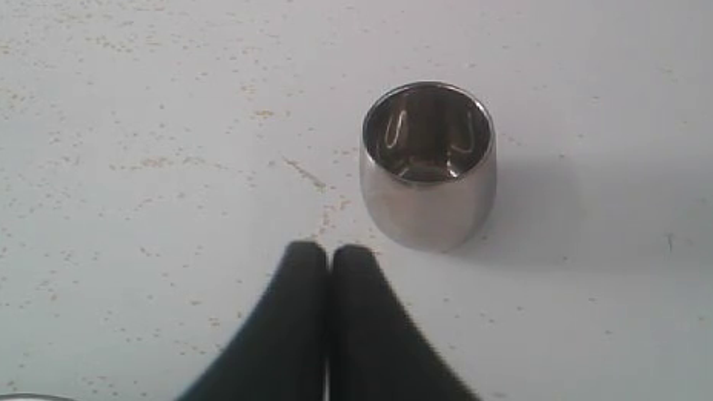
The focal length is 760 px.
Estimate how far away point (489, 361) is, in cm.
39.2
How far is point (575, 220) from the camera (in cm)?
44.0
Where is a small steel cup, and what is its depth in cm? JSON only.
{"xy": [427, 132], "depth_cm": 45.2}
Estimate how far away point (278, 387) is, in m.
0.076
